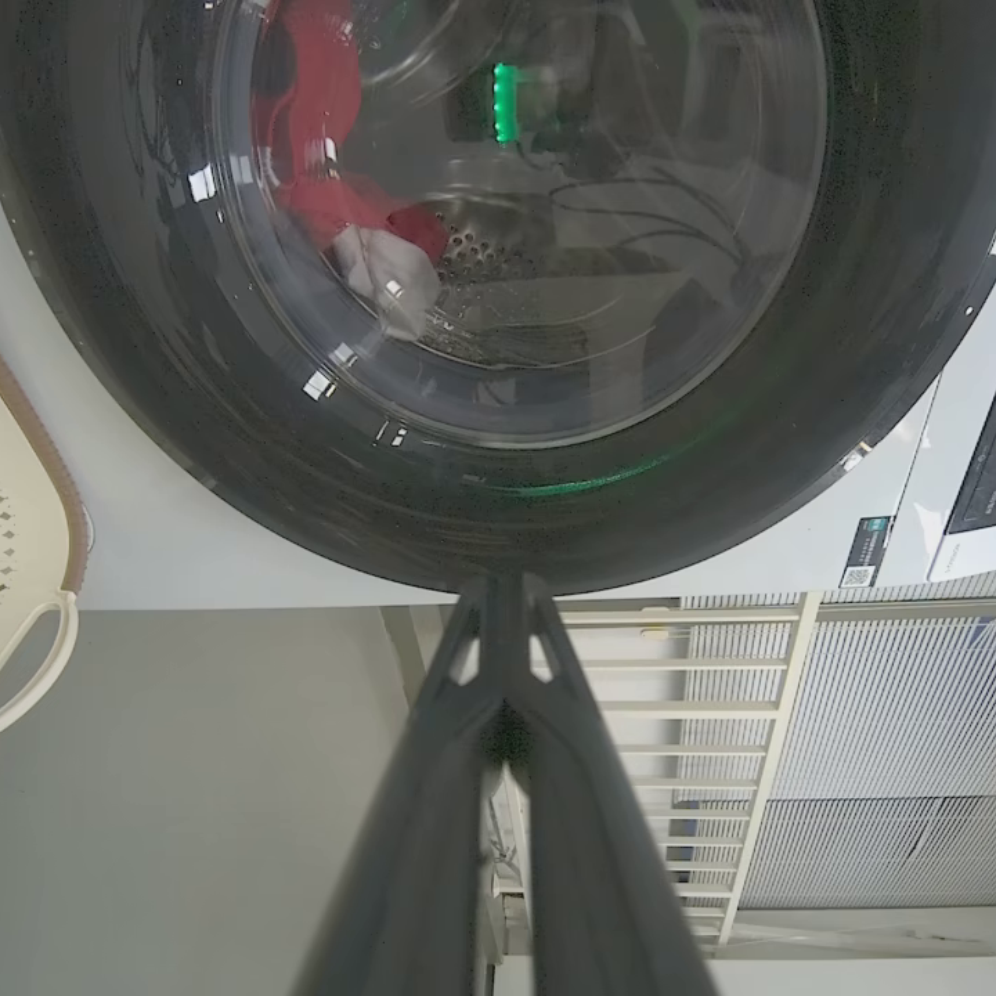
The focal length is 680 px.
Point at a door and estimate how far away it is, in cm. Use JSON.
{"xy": [172, 388], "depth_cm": 37.0}
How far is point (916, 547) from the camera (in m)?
0.466
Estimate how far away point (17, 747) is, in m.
0.560
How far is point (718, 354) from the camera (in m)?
0.374
